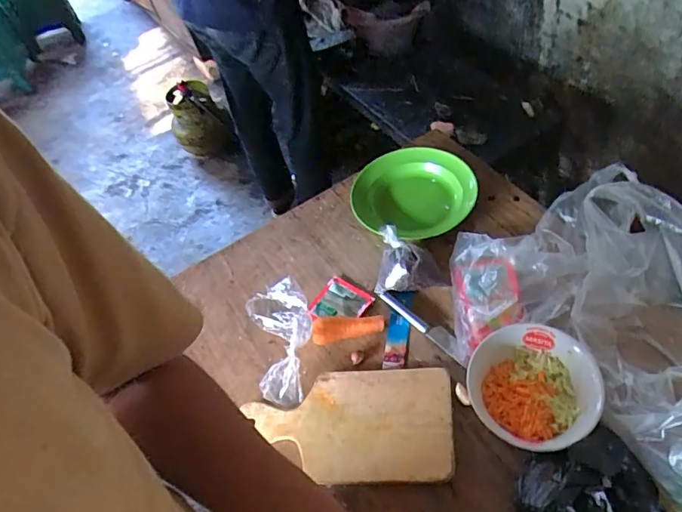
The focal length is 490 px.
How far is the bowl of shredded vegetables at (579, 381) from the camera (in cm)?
60.8
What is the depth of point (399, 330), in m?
0.701
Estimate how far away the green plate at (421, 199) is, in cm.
83.7
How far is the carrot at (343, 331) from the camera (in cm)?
70.5
